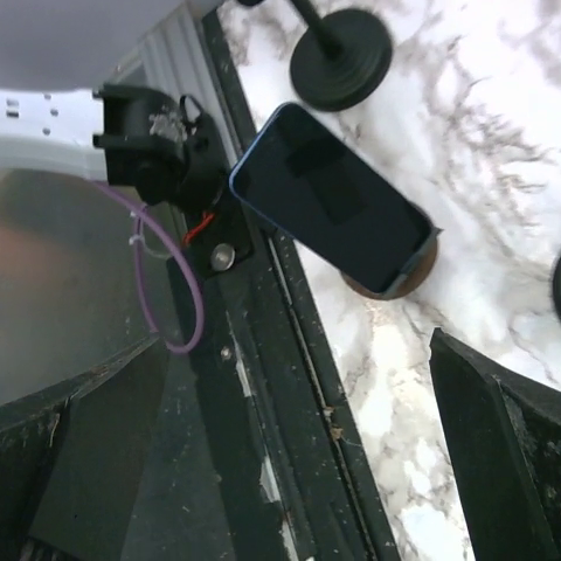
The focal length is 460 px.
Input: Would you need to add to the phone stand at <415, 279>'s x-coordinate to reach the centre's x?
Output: no
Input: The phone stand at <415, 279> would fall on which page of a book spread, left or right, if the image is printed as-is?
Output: right
